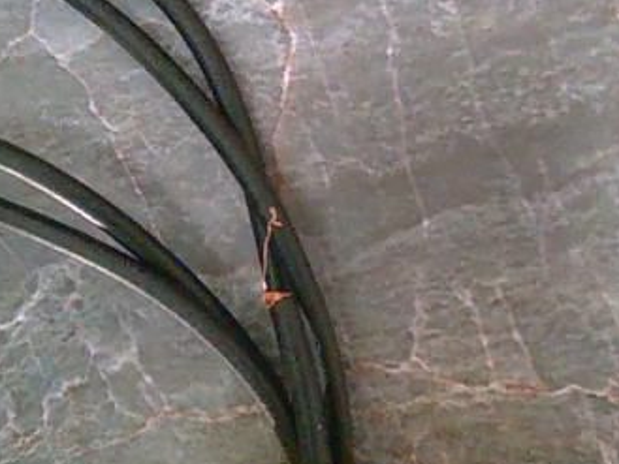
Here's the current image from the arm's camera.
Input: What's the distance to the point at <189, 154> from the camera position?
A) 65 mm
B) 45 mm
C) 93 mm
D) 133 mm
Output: C
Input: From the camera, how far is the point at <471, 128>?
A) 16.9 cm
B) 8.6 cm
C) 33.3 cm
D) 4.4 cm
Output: B
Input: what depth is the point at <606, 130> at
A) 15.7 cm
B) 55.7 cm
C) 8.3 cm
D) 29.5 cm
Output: C
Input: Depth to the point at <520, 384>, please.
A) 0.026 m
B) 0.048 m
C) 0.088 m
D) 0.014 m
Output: C
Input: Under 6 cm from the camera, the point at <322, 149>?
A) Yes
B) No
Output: B
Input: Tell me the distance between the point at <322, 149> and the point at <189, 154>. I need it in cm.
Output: 1.7 cm.
